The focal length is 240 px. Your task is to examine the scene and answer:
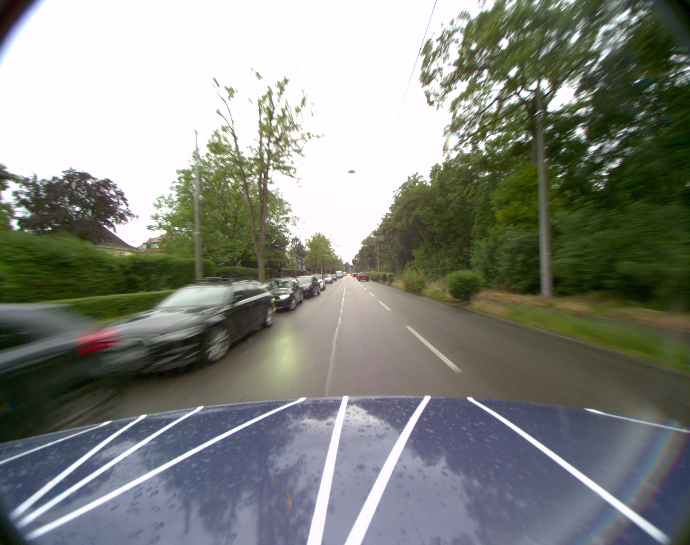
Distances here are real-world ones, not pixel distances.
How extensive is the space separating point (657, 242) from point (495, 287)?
28.4ft

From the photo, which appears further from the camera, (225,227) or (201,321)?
(225,227)

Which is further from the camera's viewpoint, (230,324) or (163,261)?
(163,261)

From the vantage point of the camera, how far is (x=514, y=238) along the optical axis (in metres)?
15.4

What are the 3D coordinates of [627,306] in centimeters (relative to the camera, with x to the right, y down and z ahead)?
(1171, 128, 1008)

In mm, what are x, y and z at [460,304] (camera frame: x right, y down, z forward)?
(5321, 1368, 11244)

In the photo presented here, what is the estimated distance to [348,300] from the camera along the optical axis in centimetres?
1439

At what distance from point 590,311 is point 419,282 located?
8472mm

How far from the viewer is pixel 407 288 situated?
19611 millimetres

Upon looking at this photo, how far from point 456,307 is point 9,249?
1917cm

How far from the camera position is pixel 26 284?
1016 cm

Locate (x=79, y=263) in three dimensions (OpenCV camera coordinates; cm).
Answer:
(-1342, -58, 1217)

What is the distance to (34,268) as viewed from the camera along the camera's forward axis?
1041 cm

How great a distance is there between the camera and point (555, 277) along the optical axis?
486 inches

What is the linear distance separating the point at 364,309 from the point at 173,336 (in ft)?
25.6

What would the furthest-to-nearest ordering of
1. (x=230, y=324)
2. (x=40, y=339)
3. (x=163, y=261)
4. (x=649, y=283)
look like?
(x=163, y=261), (x=649, y=283), (x=230, y=324), (x=40, y=339)

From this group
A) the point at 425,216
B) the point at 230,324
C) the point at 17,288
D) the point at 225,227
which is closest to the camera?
the point at 230,324

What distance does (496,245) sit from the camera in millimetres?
18143

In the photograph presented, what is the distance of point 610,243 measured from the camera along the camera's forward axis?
10019mm

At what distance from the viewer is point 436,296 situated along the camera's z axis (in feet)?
45.2

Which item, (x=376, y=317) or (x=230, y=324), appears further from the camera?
(x=376, y=317)

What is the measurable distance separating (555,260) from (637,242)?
289cm

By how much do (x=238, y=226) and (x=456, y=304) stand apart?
2821 cm
